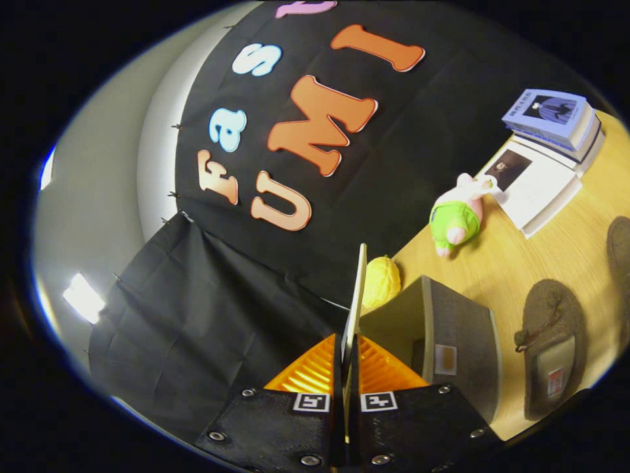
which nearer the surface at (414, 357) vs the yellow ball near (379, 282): the surface at (414, 357)
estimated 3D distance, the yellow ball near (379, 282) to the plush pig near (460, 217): 31.9 centimetres
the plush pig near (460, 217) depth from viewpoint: 34.6 centimetres
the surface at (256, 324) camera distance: 96.7 centimetres
